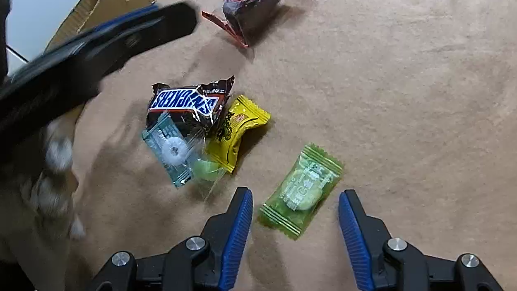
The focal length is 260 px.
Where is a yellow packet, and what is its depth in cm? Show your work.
Location: (245, 115)
Edge pixels: (216, 160), (255, 104)
Size in the image = √((255 − 216)² + (160 − 104)²) = 68 px
Actual size ≈ 4.1 cm
Distance from the camera = focal length × actual size / size in the image = 260 × 4.1 / 68 = 15.7 cm
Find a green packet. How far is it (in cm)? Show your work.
Location: (314, 175)
Edge pixels: (276, 227), (327, 154)
Size in the image = √((327 − 276)² + (227 − 154)²) = 89 px
Actual size ≈ 4.7 cm
Distance from the camera = focal length × actual size / size in the image = 260 × 4.7 / 89 = 13.7 cm
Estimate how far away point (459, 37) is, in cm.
13.8
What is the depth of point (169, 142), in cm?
15.2
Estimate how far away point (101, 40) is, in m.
0.078
